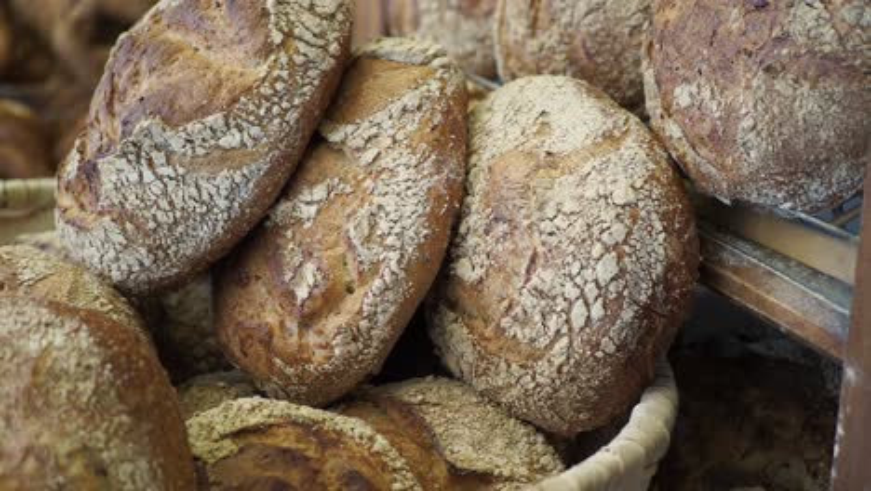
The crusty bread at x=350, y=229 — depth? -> 97.8 cm.
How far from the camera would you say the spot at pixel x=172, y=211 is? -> 98.7 cm.
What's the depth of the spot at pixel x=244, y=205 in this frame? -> 99.2 cm.
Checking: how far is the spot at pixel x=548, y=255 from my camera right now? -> 95.0 cm.
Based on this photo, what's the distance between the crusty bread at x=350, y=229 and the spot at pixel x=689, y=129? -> 22.4 cm.
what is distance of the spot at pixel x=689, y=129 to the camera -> 94.5 cm.
